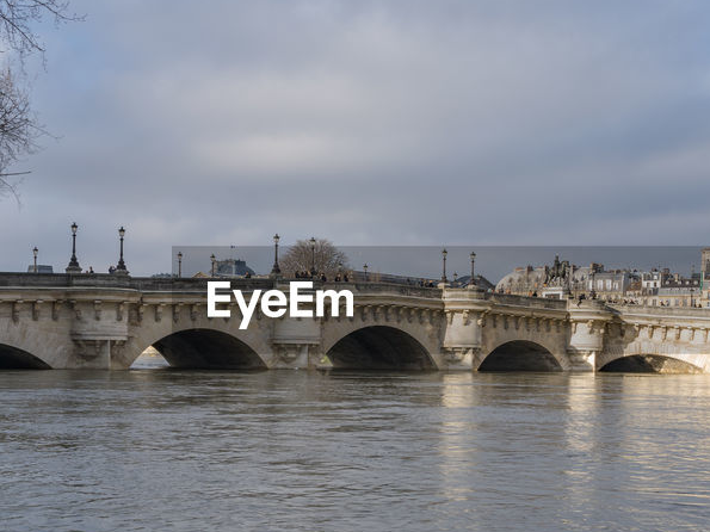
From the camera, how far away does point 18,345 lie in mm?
42820

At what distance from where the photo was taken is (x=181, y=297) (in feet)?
148

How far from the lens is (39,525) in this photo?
8.86 m

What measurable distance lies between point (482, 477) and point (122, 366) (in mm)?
34235

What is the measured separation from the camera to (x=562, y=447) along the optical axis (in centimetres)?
1674

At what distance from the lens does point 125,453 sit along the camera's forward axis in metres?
14.5

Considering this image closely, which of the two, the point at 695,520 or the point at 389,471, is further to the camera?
the point at 389,471

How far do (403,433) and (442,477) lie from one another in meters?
6.25

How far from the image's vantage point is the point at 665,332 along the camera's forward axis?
6267 centimetres

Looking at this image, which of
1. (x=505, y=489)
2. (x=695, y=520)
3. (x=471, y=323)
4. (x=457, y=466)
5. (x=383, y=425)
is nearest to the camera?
(x=695, y=520)

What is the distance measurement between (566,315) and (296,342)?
17.9m

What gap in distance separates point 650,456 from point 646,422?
7659 millimetres

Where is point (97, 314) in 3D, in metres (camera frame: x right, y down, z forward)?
(-9.81, 1.86, 43.74)

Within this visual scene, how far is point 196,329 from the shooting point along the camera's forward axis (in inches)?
1918

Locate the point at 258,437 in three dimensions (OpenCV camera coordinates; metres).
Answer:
(-1.48, 2.64, 17.47)

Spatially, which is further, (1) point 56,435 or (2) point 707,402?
(2) point 707,402

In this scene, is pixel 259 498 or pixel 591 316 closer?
pixel 259 498

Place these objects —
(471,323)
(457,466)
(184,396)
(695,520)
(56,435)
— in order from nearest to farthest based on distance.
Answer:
1. (695,520)
2. (457,466)
3. (56,435)
4. (184,396)
5. (471,323)

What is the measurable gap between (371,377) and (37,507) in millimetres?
38287

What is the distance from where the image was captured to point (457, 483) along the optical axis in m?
12.0

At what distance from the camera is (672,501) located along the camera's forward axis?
11.0 meters

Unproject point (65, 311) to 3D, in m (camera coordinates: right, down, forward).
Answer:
(-11.01, 1.76, 43.67)

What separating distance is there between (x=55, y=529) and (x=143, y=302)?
120 feet
